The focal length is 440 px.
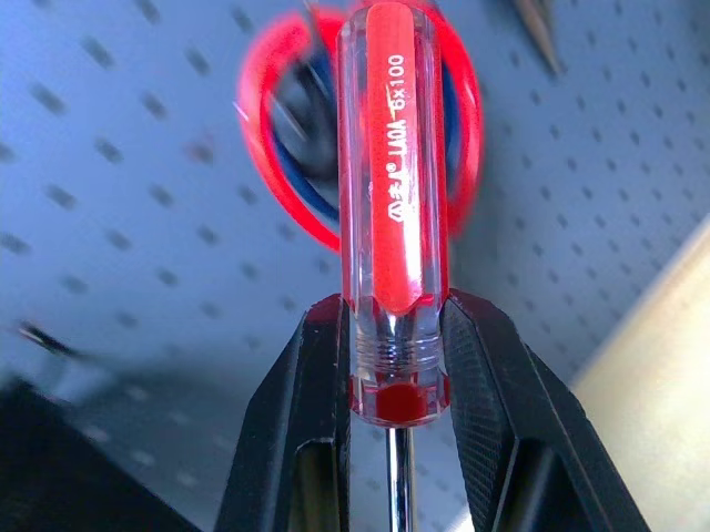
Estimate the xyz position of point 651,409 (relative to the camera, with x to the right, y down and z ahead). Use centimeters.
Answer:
(18.7, 8.6, 26.9)

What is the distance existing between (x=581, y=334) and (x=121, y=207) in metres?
0.288

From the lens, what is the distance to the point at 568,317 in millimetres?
288

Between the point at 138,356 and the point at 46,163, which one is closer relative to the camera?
the point at 46,163

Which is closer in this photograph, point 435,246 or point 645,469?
point 435,246

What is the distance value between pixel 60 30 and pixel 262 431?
159 millimetres

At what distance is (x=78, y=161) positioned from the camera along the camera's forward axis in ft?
0.522

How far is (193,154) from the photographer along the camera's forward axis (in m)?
0.172

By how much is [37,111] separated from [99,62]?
0.027 metres

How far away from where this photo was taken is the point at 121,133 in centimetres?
16.2

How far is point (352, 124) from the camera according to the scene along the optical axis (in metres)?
0.103

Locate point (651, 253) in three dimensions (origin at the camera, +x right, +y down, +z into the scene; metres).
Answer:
(0.213, -0.014, 0.306)

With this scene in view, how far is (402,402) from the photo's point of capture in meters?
0.100

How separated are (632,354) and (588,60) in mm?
196

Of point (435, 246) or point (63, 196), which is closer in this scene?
point (435, 246)

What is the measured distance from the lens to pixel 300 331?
8.6cm

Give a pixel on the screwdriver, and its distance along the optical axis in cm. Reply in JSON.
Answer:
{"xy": [396, 212], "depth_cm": 9.9}

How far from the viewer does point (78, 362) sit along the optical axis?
0.591 feet
